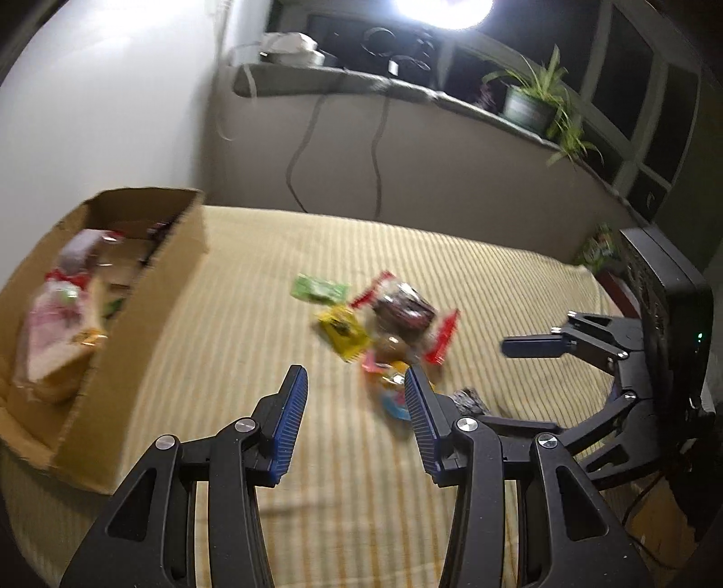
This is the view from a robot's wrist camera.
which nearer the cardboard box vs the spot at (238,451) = spot at (238,451)
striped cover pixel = (253,281)
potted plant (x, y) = (527,106)
